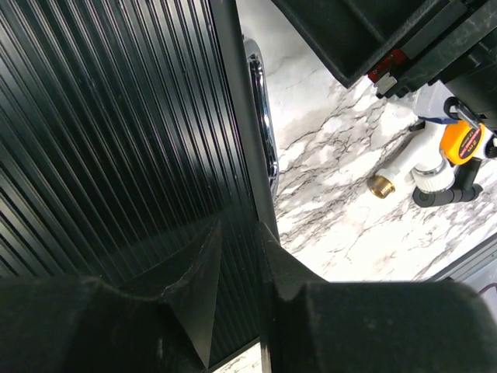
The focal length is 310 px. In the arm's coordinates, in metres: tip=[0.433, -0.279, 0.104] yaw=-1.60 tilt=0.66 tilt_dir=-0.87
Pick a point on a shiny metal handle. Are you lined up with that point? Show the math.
Shiny metal handle: pixel (252, 52)
Where the gripper would land if it went straight down: (223, 214)
Gap right in the picture ~ 0.047 m
Gap up in the picture ~ 0.076 m
Picture right, in the arm's axes = (cos(yaw), sin(yaw)) = (cos(-1.60), sin(-1.60)) = (-0.029, -1.000)
Picture up, in the arm's axes = (-sin(yaw), cos(yaw)) = (1.000, -0.029)
Move = gap right * picture right + gap up * picture up = 0.047 * (-0.029, -1.000) + 0.076 * (1.000, -0.029) = (0.075, -0.049) m
New position = tip + move = (0.433, -0.279) + (0.075, -0.049) = (0.508, -0.328) m
Distance to move = sqrt(0.075**2 + (-0.049)**2) = 0.090 m
Lined up (within 0.02 m)? 0.090 >= 0.02, so no
